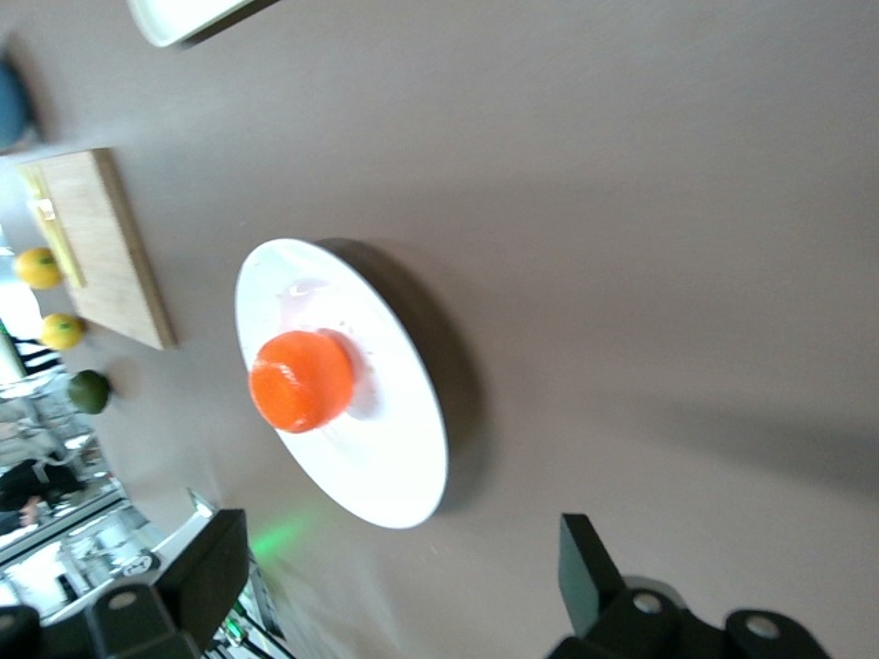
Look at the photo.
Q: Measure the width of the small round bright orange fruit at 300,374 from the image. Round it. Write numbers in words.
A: three inches
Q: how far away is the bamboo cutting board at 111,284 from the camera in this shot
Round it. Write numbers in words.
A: twenty-seven inches
